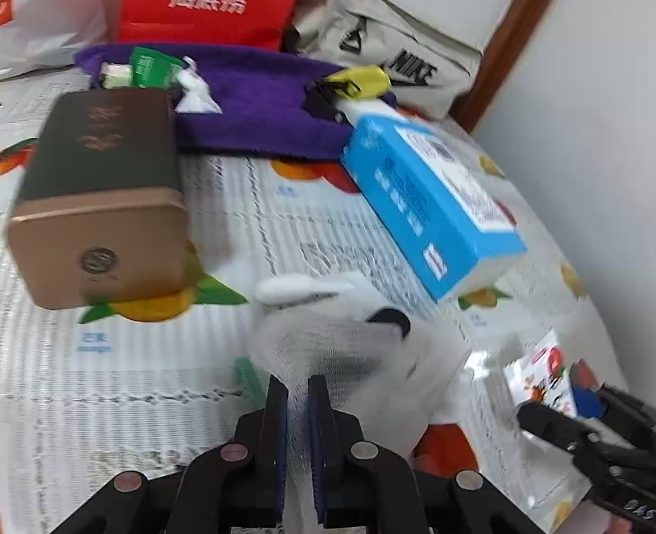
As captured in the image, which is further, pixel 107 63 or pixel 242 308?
pixel 107 63

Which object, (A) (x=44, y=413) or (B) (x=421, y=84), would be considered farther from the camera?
(B) (x=421, y=84)

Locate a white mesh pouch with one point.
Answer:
(351, 357)

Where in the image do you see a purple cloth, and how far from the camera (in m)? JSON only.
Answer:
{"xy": [257, 102], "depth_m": 0.327}

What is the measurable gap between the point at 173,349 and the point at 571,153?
0.74 m

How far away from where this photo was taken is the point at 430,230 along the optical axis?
22.8 centimetres

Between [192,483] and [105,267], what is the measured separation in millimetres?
107

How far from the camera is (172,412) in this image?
125mm

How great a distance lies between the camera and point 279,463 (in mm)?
71

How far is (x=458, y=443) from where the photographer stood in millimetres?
172

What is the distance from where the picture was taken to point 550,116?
55.6cm

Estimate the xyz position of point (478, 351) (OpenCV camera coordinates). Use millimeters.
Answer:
(110, 58, 223)

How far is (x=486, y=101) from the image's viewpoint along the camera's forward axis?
68.7 cm

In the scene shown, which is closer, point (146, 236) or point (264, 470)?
point (264, 470)

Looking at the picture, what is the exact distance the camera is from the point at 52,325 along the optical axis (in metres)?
0.12

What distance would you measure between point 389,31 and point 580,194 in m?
0.46

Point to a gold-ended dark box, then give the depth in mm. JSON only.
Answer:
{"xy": [107, 202], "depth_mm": 107}

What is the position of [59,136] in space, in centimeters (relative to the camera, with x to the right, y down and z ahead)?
(-12.7, -6.8, 11.9)

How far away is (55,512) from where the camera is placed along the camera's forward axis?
0.07m

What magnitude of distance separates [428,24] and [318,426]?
1.951ft
